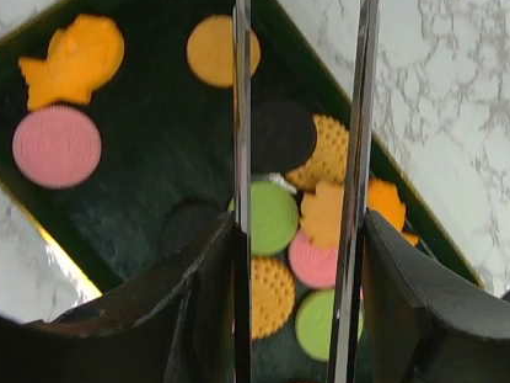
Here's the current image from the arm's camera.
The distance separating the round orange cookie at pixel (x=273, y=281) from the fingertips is 151 mm.
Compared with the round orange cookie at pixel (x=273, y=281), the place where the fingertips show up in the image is higher.
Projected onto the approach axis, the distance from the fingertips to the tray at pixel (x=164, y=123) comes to 119 mm.
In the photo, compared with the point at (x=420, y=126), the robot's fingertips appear lower.
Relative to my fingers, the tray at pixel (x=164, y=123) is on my left.
